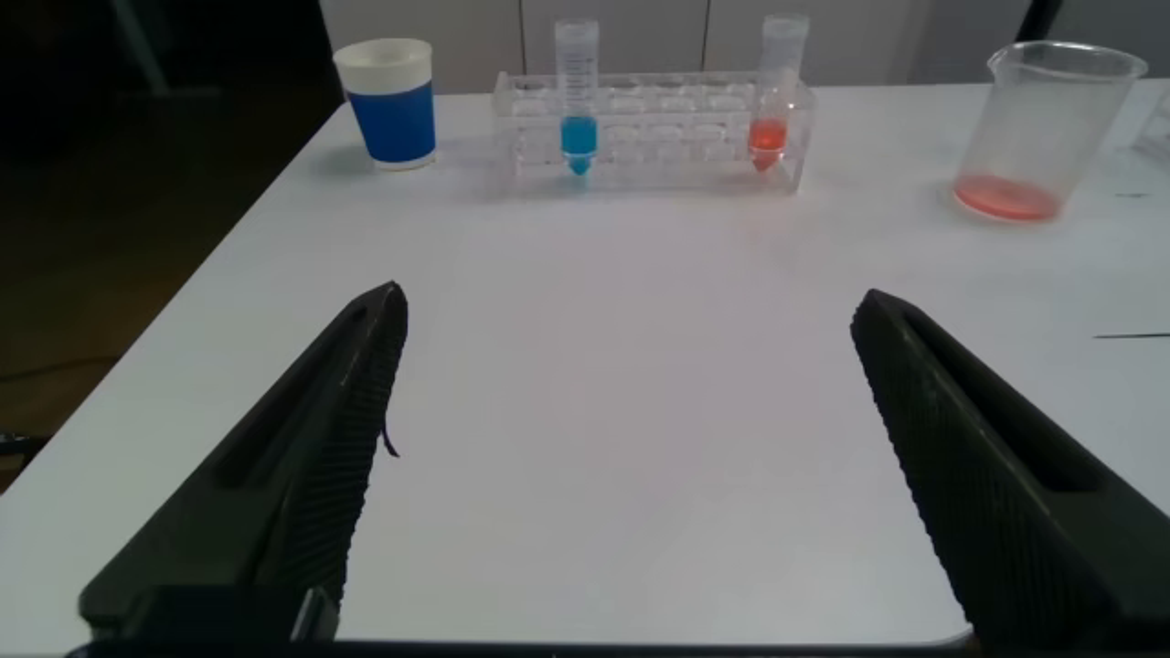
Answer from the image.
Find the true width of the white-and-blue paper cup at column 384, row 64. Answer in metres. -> 0.063 metres.
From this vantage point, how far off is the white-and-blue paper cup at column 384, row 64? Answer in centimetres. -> 44.9 centimetres.
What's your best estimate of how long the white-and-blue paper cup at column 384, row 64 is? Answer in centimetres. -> 10.9 centimetres.
